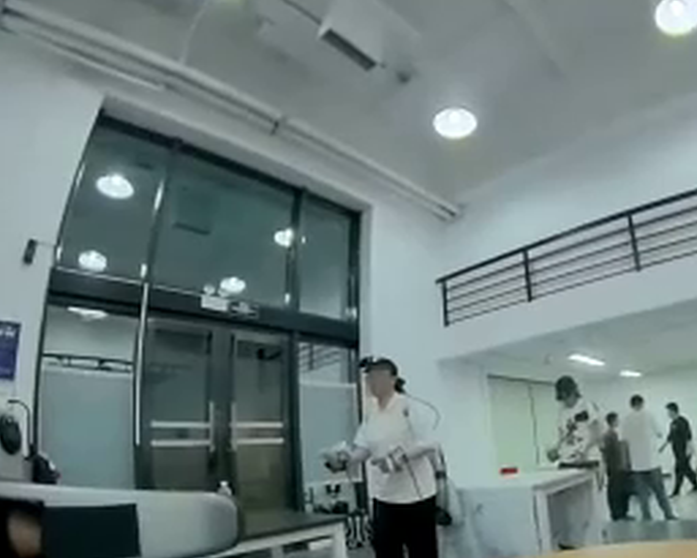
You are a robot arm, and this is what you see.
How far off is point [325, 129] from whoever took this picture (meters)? Point [325, 129] sits about 5.724 meters away.
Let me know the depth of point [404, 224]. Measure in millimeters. The camera is 6441 millimeters from point [404, 224].
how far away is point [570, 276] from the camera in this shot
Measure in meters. Roughly 4.626 meters from the viewpoint.
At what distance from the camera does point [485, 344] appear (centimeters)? Approximately 537.5 centimeters.
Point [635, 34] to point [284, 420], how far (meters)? Roughly 6.282 meters.
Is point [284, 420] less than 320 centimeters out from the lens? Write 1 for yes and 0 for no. 0
